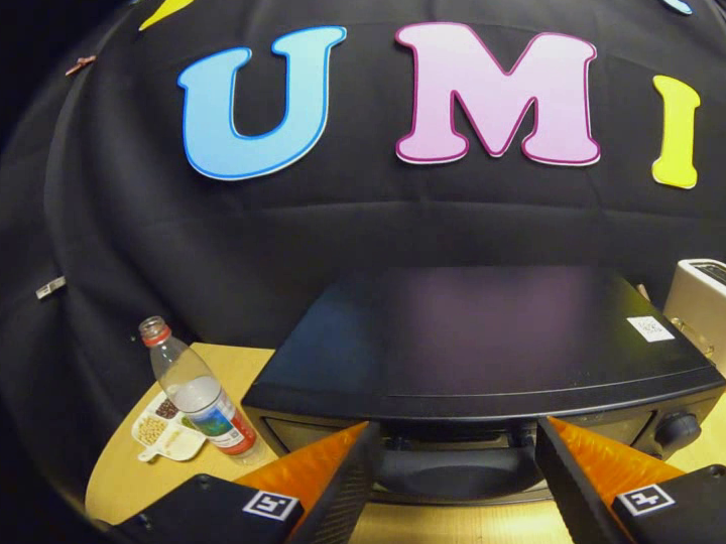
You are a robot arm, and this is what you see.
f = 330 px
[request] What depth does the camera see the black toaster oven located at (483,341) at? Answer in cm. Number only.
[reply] 20.2
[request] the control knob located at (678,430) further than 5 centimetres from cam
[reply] Yes.
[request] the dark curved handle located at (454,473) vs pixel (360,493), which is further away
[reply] dark curved handle located at (454,473)
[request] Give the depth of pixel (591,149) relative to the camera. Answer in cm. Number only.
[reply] 44.5
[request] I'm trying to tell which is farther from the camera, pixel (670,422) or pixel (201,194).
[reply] pixel (201,194)
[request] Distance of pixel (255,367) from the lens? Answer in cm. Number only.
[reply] 58.2
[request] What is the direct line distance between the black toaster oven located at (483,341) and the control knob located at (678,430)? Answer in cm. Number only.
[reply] 15.6
